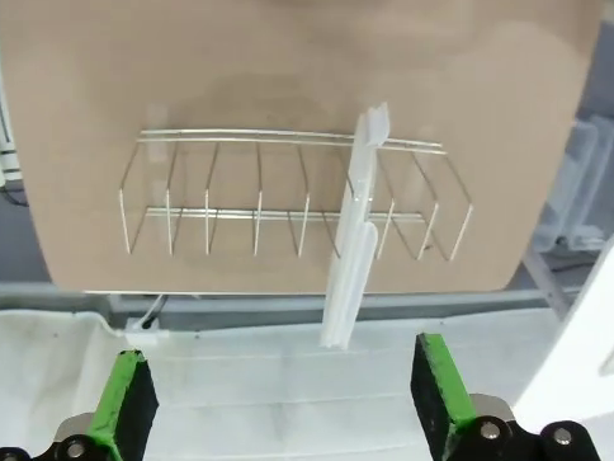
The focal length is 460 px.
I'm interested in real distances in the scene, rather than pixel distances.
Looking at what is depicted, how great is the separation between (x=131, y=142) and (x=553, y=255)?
192.2 cm

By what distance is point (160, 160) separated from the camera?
0.438 m

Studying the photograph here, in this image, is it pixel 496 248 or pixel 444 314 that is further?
pixel 444 314

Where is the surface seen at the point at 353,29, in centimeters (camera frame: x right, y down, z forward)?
(4.2, -17.9, 38.4)

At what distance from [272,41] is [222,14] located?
0.050 metres

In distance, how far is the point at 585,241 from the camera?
1.678m

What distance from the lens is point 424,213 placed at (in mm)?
510

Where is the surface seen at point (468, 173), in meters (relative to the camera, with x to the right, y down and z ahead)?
(0.177, -0.064, 0.484)

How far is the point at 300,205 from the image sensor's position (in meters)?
0.486

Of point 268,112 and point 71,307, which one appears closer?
point 268,112

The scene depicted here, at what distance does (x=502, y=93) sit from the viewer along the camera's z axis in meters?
0.431

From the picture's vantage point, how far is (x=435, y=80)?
419 millimetres

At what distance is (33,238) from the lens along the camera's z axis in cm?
150.4

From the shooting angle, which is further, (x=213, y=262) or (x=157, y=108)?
(x=213, y=262)

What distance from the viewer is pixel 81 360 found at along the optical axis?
1.519m

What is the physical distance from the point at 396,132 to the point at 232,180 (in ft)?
0.561

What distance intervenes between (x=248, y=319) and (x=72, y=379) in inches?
29.26

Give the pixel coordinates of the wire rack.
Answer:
(204, 206)
